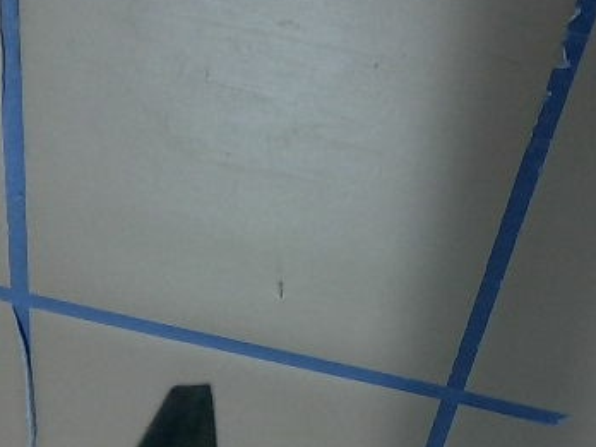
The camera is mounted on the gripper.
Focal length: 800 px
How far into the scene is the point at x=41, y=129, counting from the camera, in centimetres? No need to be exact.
39 cm
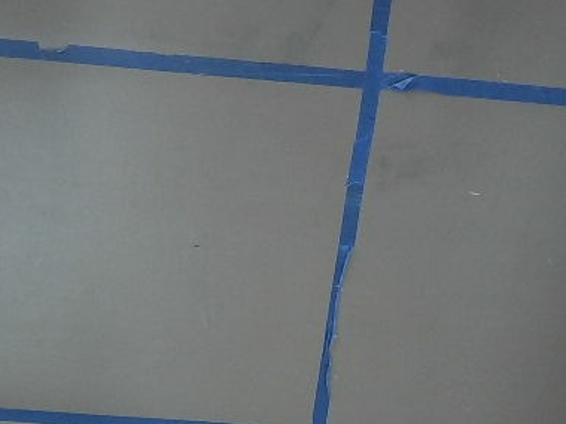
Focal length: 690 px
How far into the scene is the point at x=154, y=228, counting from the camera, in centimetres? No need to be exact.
41 cm
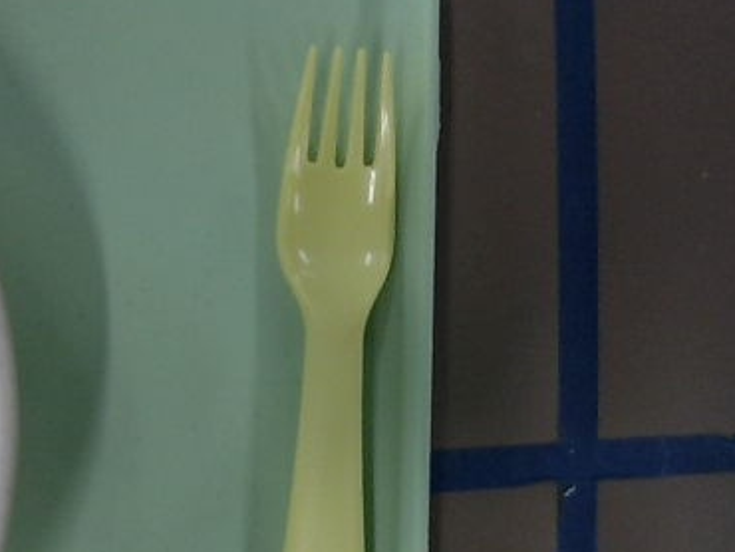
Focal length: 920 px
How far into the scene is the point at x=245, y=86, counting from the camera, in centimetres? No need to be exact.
20 cm
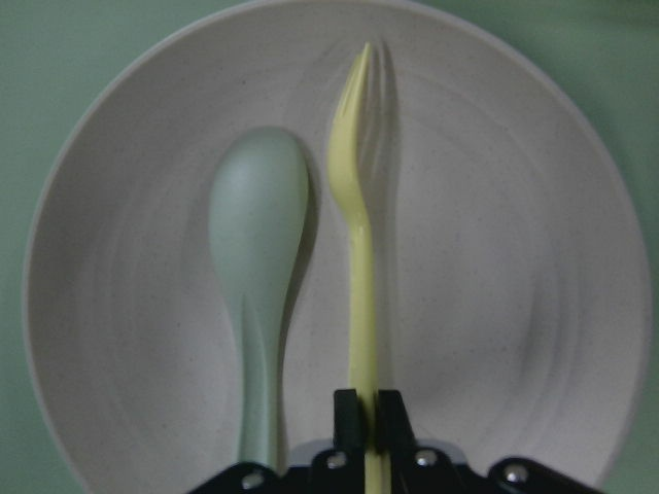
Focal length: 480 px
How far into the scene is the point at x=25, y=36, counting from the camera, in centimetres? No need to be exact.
19 cm
